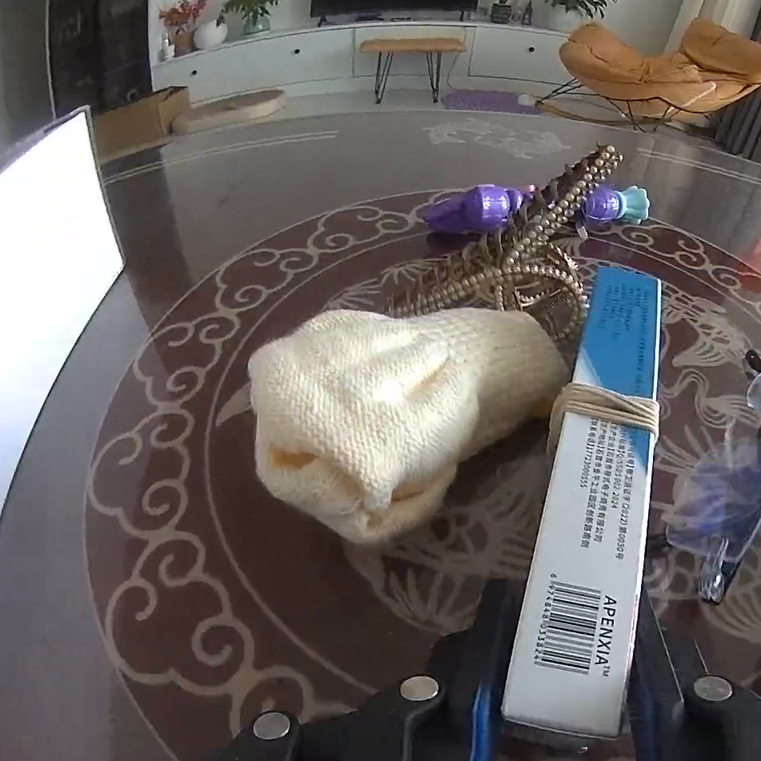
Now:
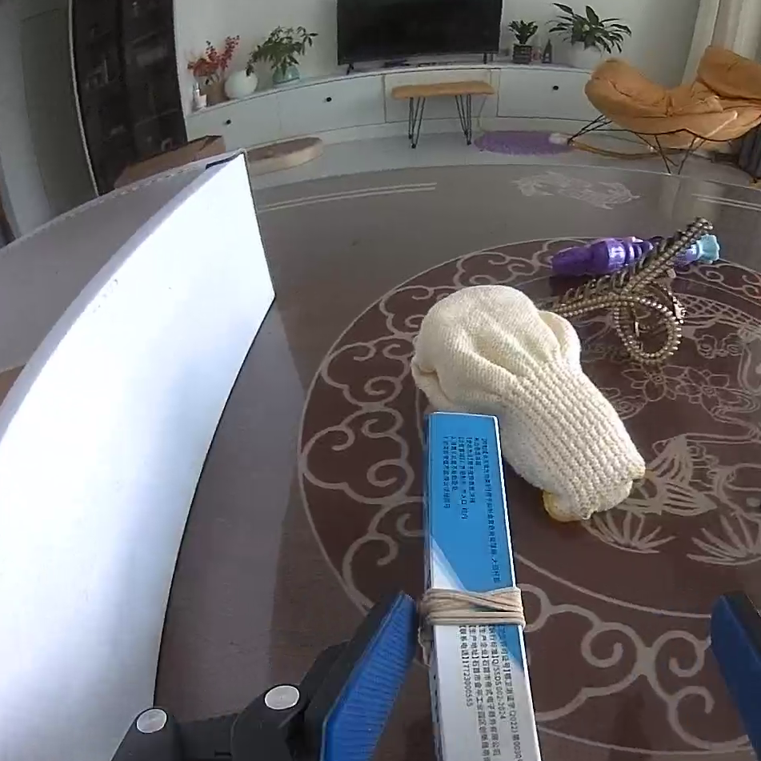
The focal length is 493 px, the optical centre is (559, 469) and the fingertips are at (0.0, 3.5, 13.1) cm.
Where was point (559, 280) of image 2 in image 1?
[439, 239]
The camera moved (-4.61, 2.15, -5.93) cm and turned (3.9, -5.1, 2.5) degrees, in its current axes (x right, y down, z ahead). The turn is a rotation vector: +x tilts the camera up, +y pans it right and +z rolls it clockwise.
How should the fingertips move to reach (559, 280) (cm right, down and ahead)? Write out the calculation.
Same point in image 1: (439, 239)
Lens distortion: too large to triangulate
Depth by eye: about 28.8 cm
Right of the camera: about 0.0 cm
Down from the camera: about -11.6 cm
Offset = (right, down, depth) - fingertips = (0.0, -11.6, 28.8) - (0.0, 3.5, 13.1) = (0.0, -15.1, 15.7) cm
Between the fingers? no
